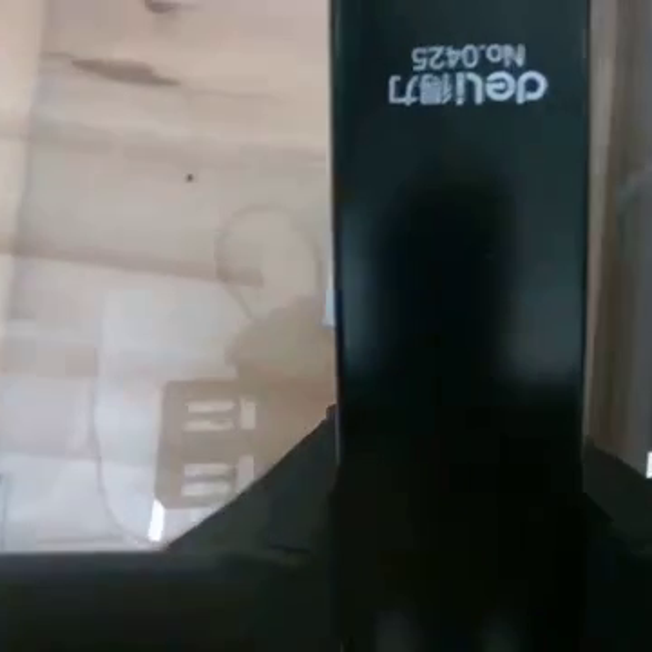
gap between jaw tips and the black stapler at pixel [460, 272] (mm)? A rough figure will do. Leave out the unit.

47

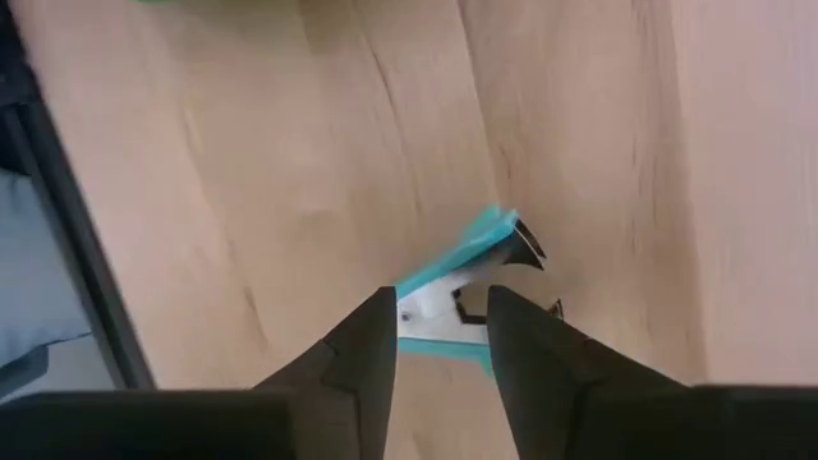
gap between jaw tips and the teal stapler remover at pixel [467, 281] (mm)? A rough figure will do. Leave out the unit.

15

